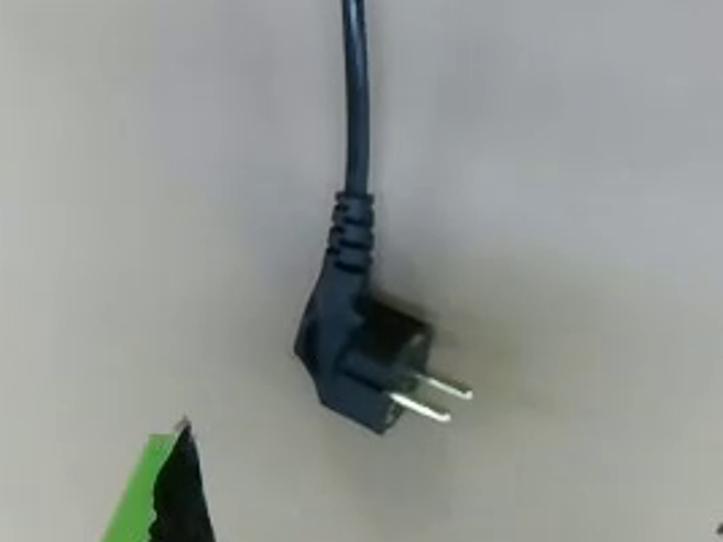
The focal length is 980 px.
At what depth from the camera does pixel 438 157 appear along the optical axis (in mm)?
296

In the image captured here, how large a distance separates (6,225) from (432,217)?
0.143 m

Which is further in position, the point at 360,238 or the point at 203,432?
the point at 203,432

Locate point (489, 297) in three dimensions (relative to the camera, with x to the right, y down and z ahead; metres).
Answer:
(0.039, 0.009, 0.299)

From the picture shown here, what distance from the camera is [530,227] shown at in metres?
0.295

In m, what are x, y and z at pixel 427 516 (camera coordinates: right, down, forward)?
(0.021, 0.080, 0.309)

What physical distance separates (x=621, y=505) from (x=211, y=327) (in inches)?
5.64

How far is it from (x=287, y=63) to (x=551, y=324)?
115 mm

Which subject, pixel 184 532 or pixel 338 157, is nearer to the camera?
pixel 184 532

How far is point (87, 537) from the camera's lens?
325 mm

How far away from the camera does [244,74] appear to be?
0.300m

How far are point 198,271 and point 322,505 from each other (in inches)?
3.37

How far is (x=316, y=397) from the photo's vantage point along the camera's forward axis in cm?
28.7

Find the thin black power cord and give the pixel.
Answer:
(357, 28)

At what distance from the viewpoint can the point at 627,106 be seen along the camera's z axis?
28.8 cm

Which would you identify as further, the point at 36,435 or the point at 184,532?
the point at 36,435

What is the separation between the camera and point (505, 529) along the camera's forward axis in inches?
12.09

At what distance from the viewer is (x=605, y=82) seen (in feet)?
0.943
